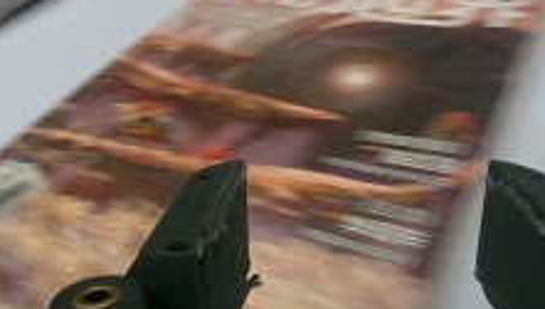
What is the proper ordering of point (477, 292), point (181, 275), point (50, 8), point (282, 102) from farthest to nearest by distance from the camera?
point (50, 8) → point (282, 102) → point (477, 292) → point (181, 275)

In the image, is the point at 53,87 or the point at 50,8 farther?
the point at 50,8

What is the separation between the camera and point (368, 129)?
0.204 metres

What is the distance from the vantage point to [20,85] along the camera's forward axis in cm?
28.1

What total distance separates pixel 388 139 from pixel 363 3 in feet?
0.367

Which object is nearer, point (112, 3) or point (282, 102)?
point (282, 102)

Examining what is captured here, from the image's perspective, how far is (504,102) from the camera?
21.4 cm

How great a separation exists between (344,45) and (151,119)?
0.306 ft

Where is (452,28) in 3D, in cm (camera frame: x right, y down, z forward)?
(8.8, -6.1, 25.8)

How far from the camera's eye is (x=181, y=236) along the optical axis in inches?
3.07

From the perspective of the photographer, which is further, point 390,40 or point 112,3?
point 112,3

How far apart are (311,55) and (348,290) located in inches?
4.92

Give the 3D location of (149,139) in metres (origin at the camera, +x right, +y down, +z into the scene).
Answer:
(-0.049, -0.006, 0.221)

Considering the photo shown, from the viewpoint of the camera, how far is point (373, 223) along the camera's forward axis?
17.3 cm

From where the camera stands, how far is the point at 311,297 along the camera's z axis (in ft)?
0.514

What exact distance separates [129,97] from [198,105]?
0.034 metres

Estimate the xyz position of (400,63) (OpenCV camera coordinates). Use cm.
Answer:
(5.7, -4.0, 23.4)

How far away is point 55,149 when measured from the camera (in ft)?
0.741

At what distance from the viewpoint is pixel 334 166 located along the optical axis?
192 millimetres

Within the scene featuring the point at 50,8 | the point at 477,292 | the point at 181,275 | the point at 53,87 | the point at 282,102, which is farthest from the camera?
the point at 50,8

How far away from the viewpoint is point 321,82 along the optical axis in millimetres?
231

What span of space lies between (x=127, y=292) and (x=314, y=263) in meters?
0.100

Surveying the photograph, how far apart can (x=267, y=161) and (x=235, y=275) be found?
0.112 metres
